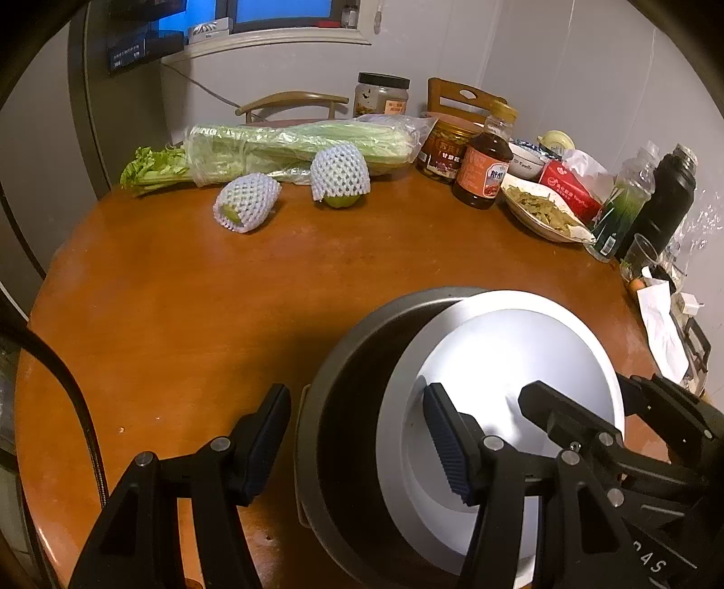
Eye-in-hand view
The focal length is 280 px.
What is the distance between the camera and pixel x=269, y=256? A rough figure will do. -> 23 cm
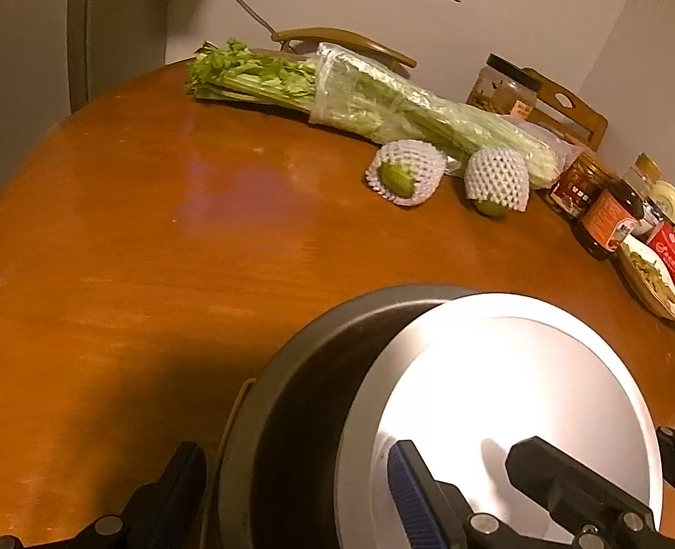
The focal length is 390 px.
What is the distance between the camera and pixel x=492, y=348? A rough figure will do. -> 11 cm
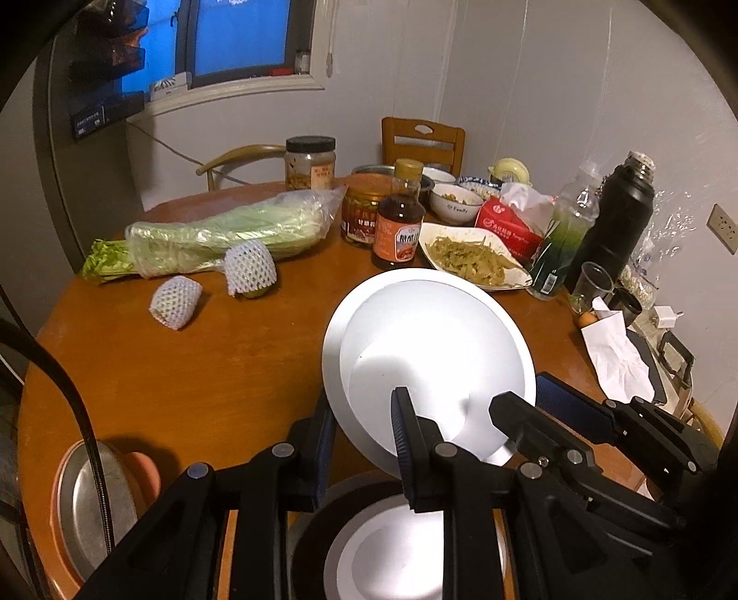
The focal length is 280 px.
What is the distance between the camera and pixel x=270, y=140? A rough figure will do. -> 104 cm
